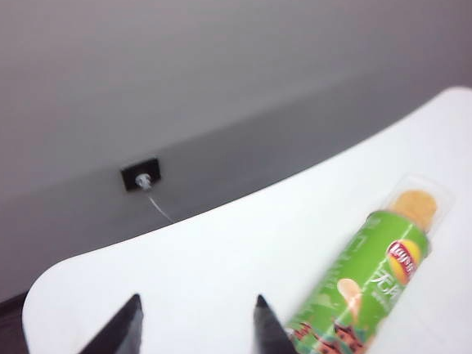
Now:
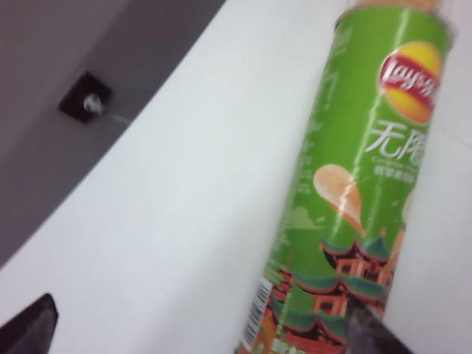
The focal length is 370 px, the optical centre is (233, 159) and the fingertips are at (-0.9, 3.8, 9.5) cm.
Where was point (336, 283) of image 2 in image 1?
[334, 341]
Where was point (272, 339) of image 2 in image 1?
out of view
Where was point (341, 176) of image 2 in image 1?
[354, 287]
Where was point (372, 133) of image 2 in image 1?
[377, 274]
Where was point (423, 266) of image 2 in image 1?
out of view
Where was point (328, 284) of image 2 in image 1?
[329, 340]
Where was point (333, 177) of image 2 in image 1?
[349, 286]
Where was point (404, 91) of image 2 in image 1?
[398, 262]
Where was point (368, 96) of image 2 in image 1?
[380, 255]
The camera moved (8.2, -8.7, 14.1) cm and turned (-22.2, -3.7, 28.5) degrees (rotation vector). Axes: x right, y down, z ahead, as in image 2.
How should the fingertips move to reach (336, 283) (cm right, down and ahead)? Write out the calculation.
In image 1: (334, 341)
Lens distortion: small
Without the rotation = (334, 341) rotated by (22.2, 3.7, -28.5) degrees = (388, 123)
Disparity in y = 123 − 283 = -160 px
Pixels from centre = 123 − 159 = -36 px
Depth = (focal length × move down − pixels from centre × move ahead) ÷ disparity = (370 × (-8.7) − (-36) × 14.1) ÷ (-160) = (-3219 − (-507.6)) ÷ (-160) = -2711.4 ÷ (-160) = 16.9 cm
Right of the camera = (x − centre x) × depth ÷ focal length = (336 − 233) × 16.9 ÷ 370 = 4.7 cm
Down from the camera = (y − centre y) × depth ÷ focal length = (283 − 159) × 16.9 ÷ 370 = 5.7 cm
Offset = (right, down, depth) − fingertips = (4.7, 5.7, 16.9) − (-0.9, 3.8, 9.5) = (5.6, 1.9, 7.4) cm
Between the fingers? no
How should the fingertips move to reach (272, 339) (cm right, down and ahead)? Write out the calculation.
In image 1: out of view, so can't triangulate
Estimated depth ≈ 17.7 cm
Right of the camera = (x − centre x) × depth ÷ focal length = (272 − 233) × 17.7 ÷ 370 = 1.9 cm
Down from the camera = (y − centre y) × depth ÷ focal length = (339 − 159) × 17.7 ÷ 370 = 8.6 cm
Offset = (right, down, depth) − fingertips = (1.9, 8.6, 17.7) − (-0.9, 3.8, 9.5) = (2.8, 4.8, 8.2) cm
Between the fingers? no
